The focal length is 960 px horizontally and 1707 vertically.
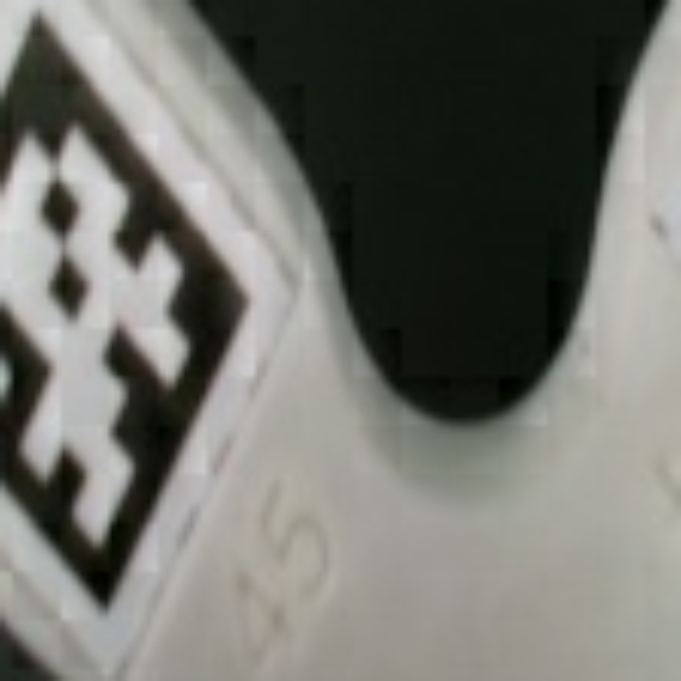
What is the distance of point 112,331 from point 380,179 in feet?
0.151

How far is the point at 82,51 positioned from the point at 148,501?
0.068 ft

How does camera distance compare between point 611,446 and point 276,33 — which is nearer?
point 611,446

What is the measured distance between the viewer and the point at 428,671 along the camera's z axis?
8.2cm

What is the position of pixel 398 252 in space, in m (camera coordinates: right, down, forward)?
(0.007, -0.006, 0.119)

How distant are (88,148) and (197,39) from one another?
0.011 meters

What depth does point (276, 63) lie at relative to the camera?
0.118 meters

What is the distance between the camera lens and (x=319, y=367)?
0.260ft

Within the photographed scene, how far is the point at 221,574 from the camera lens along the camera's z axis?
82 mm

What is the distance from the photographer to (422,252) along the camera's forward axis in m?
0.119

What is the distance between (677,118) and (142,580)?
4.8 cm

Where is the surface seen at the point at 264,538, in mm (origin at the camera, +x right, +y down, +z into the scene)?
(-6, 9, 81)

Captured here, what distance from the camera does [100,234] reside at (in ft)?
0.261

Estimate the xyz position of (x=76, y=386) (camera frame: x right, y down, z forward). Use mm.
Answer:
(-21, 2, 81)

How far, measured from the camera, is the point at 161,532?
82 mm

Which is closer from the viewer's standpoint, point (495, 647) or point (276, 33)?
point (495, 647)

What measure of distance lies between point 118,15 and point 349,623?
0.033 metres

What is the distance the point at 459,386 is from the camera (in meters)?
0.120

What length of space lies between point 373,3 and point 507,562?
50 mm

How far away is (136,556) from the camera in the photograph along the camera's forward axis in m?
0.082
